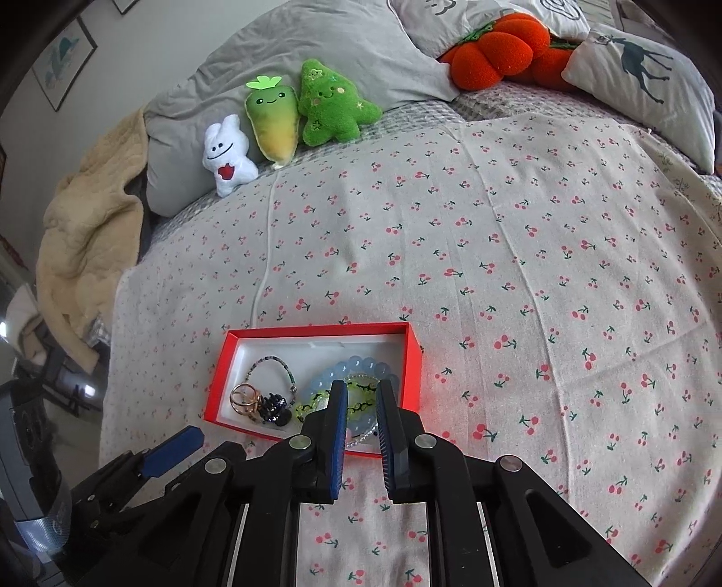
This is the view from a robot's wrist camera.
For pixel 156,176 versus pixel 390,340, closer to the camera is pixel 390,340.
When pixel 538,323 and pixel 246,139 are compared by camera distance, the farther is pixel 246,139.
The distance from the camera to pixel 312,354 comes out to 22.6 cm.
The z-distance from the camera to pixel 465,232 is 27.8 cm.
